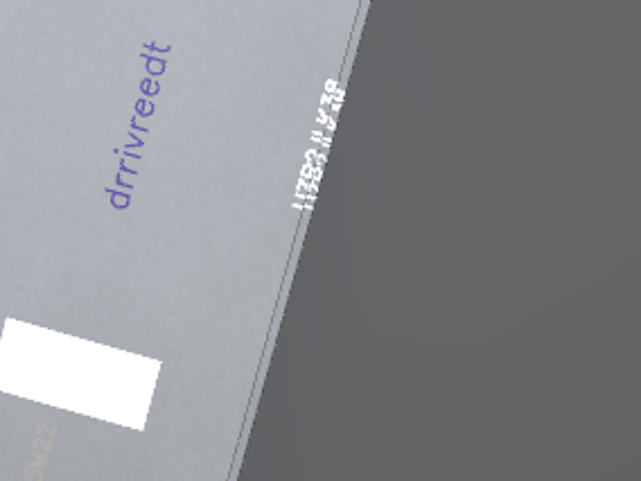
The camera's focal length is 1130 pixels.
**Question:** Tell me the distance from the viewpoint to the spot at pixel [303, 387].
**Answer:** 136 millimeters

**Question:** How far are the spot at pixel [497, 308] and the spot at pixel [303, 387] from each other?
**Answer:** 25 millimeters

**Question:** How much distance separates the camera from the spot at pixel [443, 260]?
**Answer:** 134 millimeters

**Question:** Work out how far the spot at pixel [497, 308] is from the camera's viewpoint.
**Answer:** 133 millimeters

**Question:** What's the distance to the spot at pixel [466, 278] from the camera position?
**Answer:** 134 millimeters

